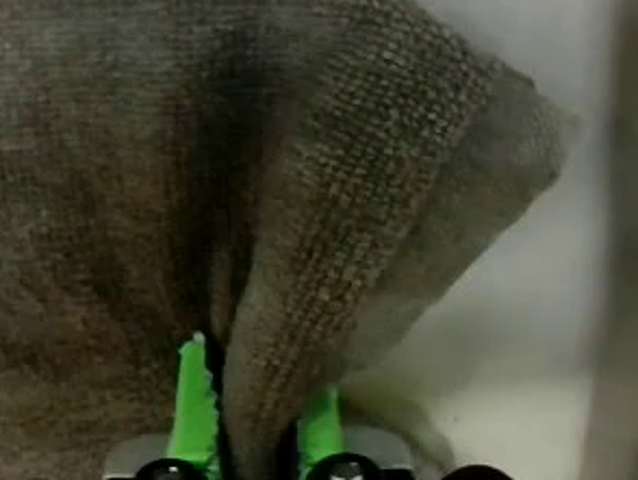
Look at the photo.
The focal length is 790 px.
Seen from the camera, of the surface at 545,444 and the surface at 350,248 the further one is the surface at 545,444.
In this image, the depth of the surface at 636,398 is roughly 176 mm.
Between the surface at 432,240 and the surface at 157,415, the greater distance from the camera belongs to the surface at 157,415.
